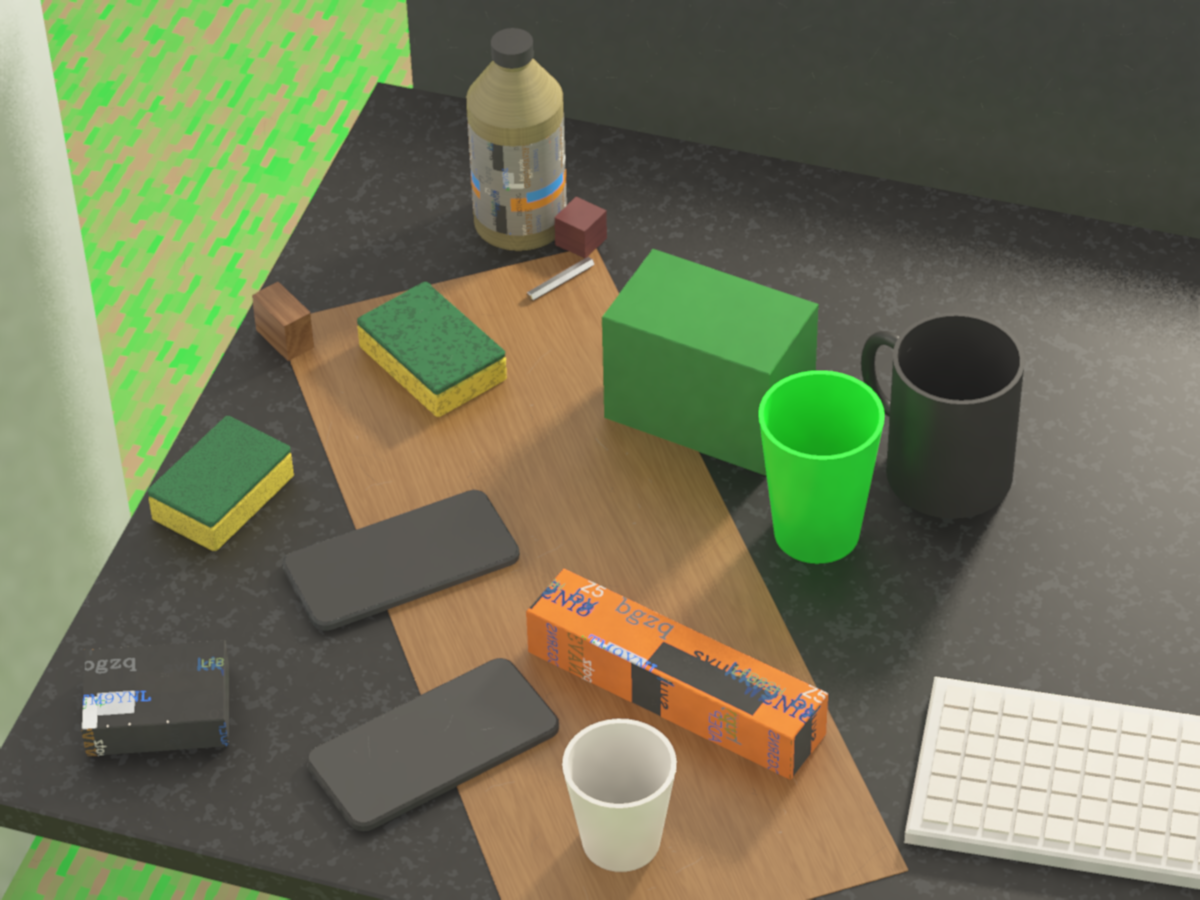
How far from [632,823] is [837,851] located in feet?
0.464

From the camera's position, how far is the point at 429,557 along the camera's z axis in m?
2.258

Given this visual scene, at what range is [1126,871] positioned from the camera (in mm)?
2065

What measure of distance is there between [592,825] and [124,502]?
1.165 m

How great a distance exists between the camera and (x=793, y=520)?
87.82 inches

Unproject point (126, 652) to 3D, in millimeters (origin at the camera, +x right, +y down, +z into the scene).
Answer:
(-309, 132, 2180)

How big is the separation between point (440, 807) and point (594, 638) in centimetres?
14.9

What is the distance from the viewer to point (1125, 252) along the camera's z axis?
2471mm

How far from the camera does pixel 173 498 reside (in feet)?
7.457

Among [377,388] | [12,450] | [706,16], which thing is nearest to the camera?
[377,388]

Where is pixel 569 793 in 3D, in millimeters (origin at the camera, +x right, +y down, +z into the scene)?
(-19, 211, 2050)

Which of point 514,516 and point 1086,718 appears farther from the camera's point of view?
point 514,516

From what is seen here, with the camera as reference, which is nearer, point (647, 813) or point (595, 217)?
point (647, 813)

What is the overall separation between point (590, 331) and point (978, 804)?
0.512m

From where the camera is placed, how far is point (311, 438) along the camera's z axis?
2352 mm

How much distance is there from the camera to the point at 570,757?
2.051 m

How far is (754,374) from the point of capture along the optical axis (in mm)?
2253

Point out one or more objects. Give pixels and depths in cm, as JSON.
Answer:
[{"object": "box", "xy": [701, 355], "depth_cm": 226.5}, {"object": "cup", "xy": [819, 461], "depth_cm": 217.2}]
